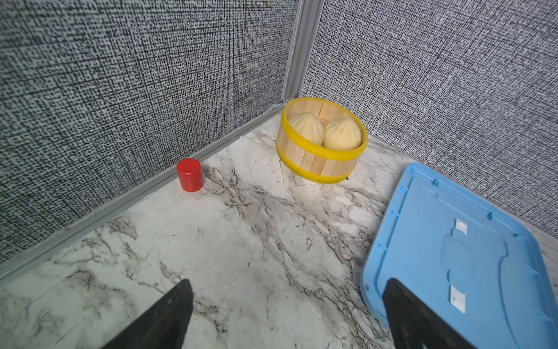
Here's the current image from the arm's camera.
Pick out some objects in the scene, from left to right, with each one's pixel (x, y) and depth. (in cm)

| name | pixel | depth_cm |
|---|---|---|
| red cylinder | [189, 171] | 25.7 |
| white steamed bun | [306, 124] | 32.5 |
| yellow bamboo steamer basket | [310, 161] | 32.0 |
| white steamed bun | [344, 133] | 34.1 |
| blue plastic lid | [479, 269] | 29.5 |

